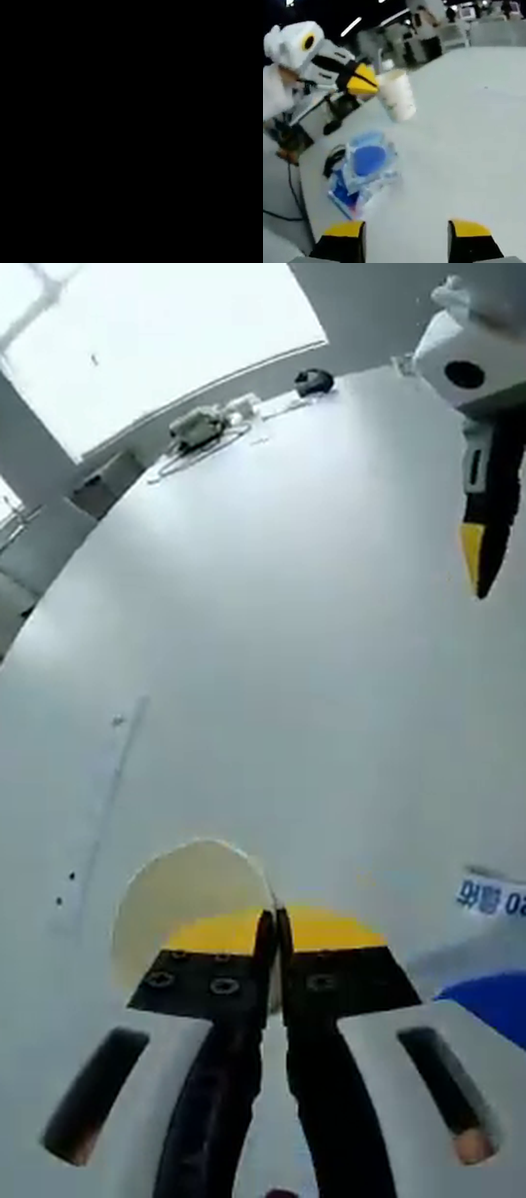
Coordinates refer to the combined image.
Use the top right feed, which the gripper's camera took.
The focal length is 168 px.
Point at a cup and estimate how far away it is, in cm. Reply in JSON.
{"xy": [396, 95], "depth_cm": 26.4}
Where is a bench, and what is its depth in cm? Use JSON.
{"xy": [519, 143], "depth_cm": 25.0}
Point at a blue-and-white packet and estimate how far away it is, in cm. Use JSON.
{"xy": [364, 163], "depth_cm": 34.2}
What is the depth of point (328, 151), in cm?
53.9
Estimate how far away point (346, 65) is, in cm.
23.2
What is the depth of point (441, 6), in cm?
248.9
